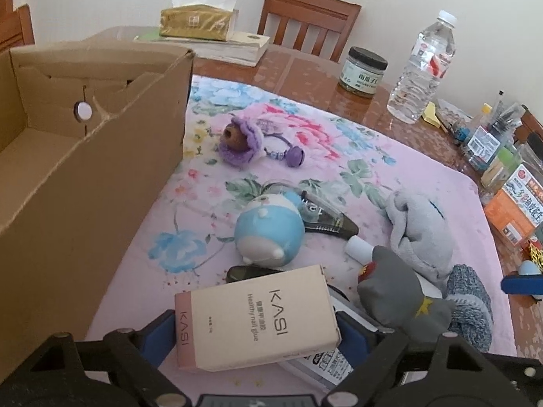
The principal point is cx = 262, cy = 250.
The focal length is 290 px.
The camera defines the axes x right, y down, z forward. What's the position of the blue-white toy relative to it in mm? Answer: (8, -10, 173)
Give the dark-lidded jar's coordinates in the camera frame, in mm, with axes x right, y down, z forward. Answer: (179, -295, 400)
